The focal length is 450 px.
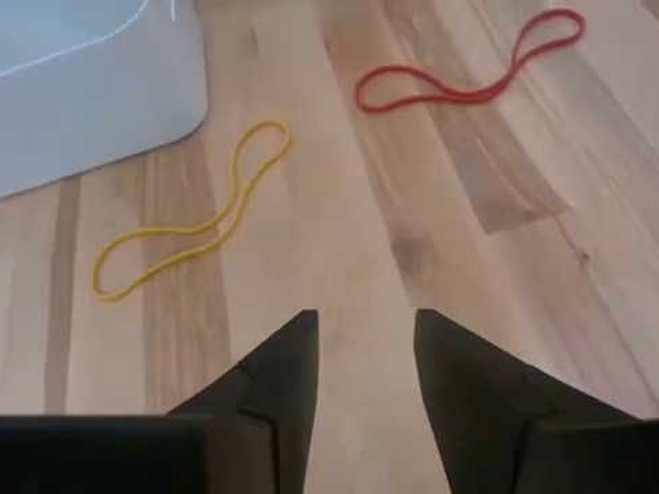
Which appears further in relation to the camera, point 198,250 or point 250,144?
point 250,144

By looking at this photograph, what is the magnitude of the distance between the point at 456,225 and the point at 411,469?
0.363 ft

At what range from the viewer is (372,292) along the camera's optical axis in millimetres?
211

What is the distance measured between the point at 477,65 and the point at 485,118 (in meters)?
0.040

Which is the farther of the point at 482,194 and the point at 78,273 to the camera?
the point at 78,273

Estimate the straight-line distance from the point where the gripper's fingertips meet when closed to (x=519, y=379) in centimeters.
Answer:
4.4

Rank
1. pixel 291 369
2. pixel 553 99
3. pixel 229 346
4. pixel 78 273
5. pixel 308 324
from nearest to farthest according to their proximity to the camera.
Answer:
pixel 291 369, pixel 308 324, pixel 229 346, pixel 553 99, pixel 78 273

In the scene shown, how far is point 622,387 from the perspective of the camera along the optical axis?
0.171 m

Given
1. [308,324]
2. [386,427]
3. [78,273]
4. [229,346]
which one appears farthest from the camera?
[78,273]

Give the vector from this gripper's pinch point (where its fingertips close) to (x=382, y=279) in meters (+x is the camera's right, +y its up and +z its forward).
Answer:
(0.015, 0.004, 0.103)

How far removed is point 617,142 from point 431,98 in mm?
96

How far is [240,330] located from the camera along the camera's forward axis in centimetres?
21.7

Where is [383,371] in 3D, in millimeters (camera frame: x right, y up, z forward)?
(24, -54, 194)

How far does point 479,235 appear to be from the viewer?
21.1 centimetres

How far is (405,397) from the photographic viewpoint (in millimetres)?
187

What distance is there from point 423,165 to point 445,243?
0.047m

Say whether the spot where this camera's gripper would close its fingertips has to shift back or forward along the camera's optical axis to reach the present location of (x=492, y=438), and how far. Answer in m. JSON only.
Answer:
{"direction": "back", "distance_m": 0.042}

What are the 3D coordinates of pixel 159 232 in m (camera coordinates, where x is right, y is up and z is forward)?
(-0.098, 0.008, 0.256)

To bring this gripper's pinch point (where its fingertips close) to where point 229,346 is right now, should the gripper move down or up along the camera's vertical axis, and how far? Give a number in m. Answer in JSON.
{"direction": "down", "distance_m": 0.029}

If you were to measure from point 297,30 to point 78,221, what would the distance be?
19.1 centimetres

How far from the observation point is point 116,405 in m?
0.214

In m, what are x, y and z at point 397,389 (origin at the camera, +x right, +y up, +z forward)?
(0.029, -0.060, 0.189)

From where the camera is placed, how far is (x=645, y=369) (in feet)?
0.563

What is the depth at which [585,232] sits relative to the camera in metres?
0.201

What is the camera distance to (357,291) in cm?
21.3

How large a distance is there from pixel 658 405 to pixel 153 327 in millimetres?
224

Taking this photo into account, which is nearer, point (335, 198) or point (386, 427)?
point (386, 427)
